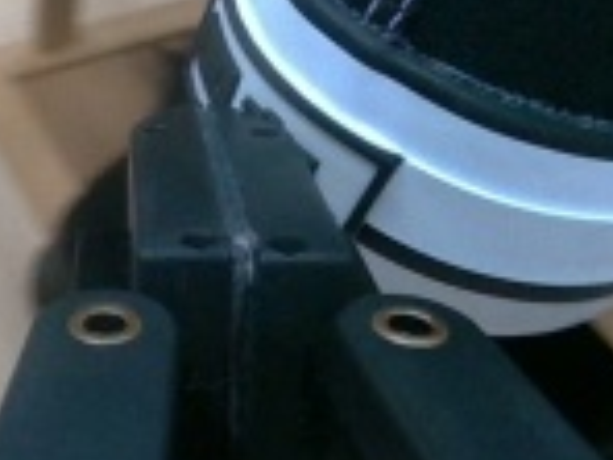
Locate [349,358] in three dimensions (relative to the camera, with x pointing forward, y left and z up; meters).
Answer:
(0.074, -0.003, -0.010)

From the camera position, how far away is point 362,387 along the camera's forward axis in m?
0.07

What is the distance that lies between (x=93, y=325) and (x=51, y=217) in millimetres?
265

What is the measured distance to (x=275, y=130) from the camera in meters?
0.12

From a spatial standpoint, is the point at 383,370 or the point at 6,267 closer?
the point at 383,370

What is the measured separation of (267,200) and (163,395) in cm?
3.0

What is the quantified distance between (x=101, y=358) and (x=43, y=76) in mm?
329

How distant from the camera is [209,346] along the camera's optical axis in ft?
0.28

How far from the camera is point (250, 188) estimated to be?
9.4 cm

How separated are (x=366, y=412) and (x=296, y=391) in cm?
1.5

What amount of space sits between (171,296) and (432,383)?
24 millimetres

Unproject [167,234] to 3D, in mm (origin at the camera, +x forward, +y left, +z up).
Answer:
(84, 13, 0)

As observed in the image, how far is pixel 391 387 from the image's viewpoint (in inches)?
2.76

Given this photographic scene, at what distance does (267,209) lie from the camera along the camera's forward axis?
0.09m

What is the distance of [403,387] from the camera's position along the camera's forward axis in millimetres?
70

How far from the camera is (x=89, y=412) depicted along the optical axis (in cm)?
6.4

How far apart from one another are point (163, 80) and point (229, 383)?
0.32 m

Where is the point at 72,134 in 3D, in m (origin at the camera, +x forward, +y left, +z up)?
(0.359, 0.096, 0.039)

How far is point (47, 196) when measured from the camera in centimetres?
33.3
